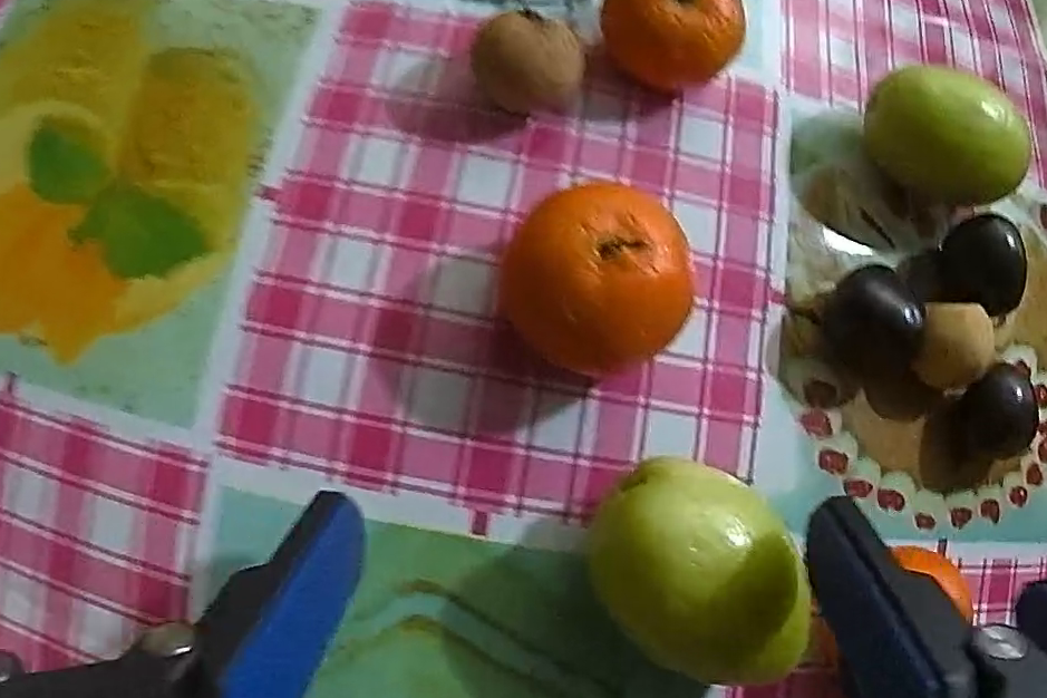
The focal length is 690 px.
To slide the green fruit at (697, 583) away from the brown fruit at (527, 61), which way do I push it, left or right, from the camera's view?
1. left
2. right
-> 2.
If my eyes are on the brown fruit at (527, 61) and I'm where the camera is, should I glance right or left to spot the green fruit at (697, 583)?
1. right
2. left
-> 1.
